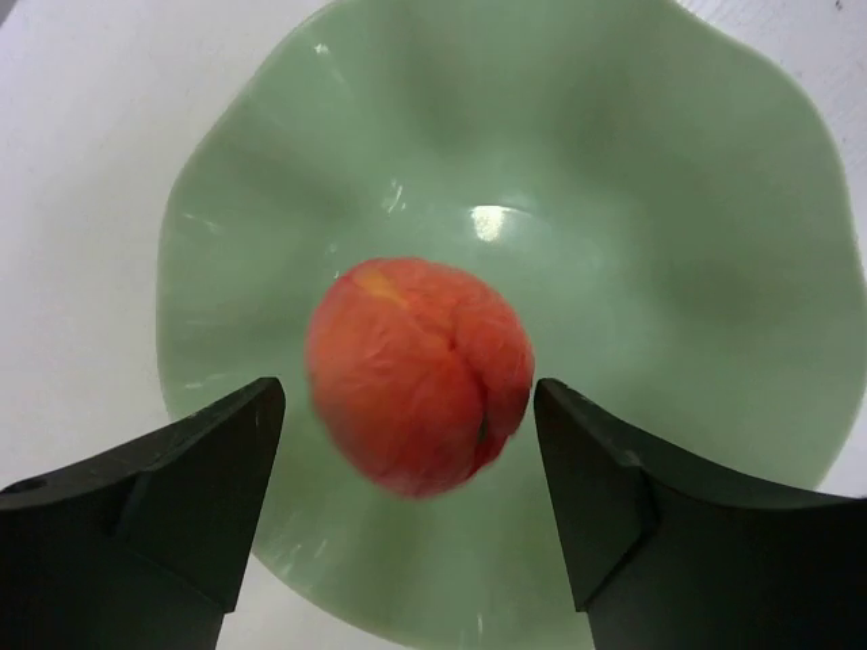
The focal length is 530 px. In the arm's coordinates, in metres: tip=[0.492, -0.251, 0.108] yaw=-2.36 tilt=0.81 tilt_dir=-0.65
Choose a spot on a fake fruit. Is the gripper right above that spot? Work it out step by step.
Fake fruit: at (420, 352)
Where the gripper would land: (406, 391)
Gap right in the image ≈ 0.008 m
Gap up in the image ≈ 0.013 m
Image right, in the arm's axes = (cos(yaw), sin(yaw)) = (cos(-2.36), sin(-2.36)) = (-0.710, -0.704)
Image up, in the arm's axes = (-sin(yaw), cos(yaw)) = (0.704, -0.710)
Move = gap right × image right + gap up × image up = 0.008 × (-0.710, -0.704) + 0.013 × (0.704, -0.710) = (0.003, -0.015) m
Goal = tip + move = (0.492, -0.251) + (0.003, -0.015) = (0.495, -0.266) m
Distance to move = √(0.003² + (-0.015)²) = 0.015 m
Lined up (within 0.02 m)? 0.015 < 0.02, so yes
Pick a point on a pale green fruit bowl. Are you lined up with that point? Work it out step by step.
Pale green fruit bowl: at (594, 155)
Where the gripper would land: (406, 391)
Gap right in the image ≈ 0.060 m
Gap up in the image ≈ 0.077 m
Image right, in the arm's axes = (cos(yaw), sin(yaw)) = (cos(-2.36), sin(-2.36)) = (-0.710, -0.704)
Image up, in the arm's axes = (-sin(yaw), cos(yaw)) = (0.704, -0.710)
Move = gap right × image right + gap up × image up = 0.060 × (-0.710, -0.704) + 0.077 × (0.704, -0.710) = (0.012, -0.097) m
Goal = tip + move = (0.492, -0.251) + (0.012, -0.097) = (0.504, -0.348) m
Distance to move = √(0.012² + (-0.097)²) = 0.098 m
Lined up (within 0.02 m)? 0.098 ≥ 0.02, so no
